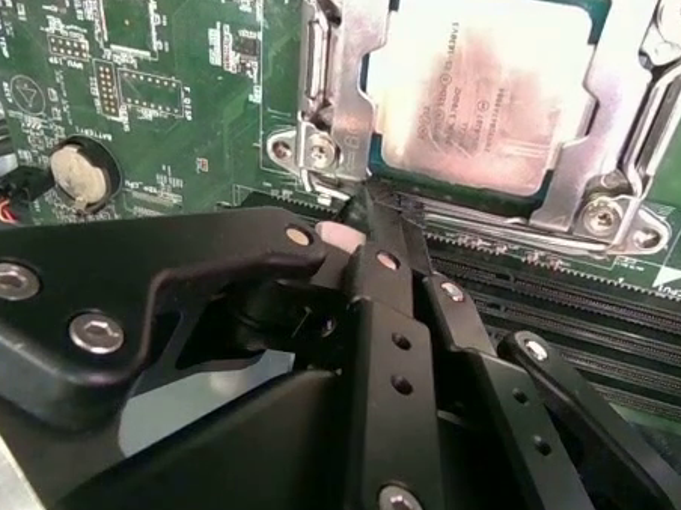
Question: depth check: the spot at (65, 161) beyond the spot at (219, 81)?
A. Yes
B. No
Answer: A.

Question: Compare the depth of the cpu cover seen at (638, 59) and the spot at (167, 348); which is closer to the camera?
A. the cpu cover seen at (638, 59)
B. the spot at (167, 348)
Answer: B.

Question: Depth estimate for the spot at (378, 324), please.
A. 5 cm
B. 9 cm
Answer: B.

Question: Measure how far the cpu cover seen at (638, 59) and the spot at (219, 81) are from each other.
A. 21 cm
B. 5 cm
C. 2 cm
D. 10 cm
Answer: D.

